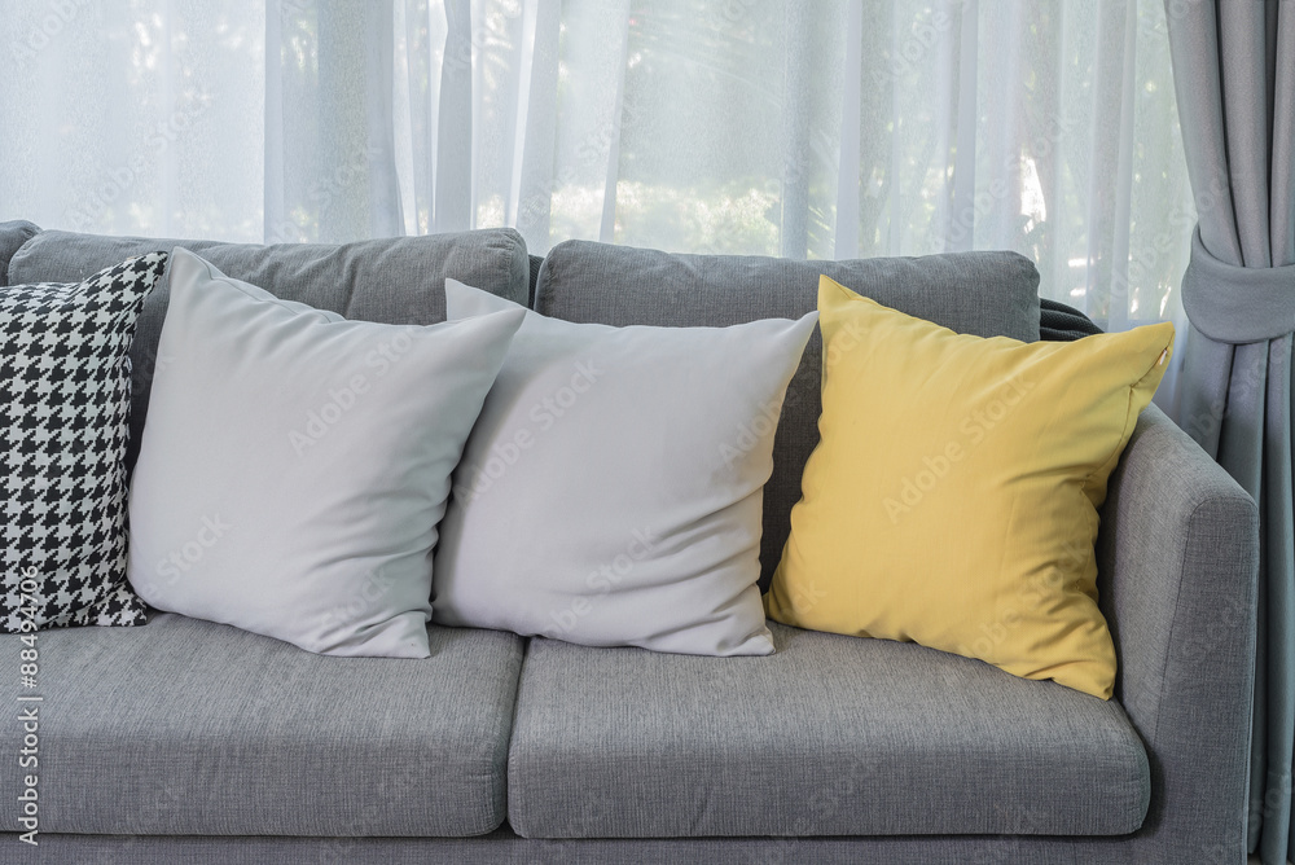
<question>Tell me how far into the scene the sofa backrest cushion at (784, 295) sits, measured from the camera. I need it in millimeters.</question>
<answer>2088</answer>
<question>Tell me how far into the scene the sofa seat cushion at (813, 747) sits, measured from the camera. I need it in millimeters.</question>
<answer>1631</answer>
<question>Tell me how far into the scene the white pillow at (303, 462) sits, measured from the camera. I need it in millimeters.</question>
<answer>1807</answer>
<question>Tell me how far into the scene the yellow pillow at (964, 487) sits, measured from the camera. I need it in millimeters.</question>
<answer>1772</answer>
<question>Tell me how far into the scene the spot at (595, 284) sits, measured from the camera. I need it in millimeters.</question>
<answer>2116</answer>
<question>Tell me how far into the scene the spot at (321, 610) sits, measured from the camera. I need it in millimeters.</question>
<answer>1784</answer>
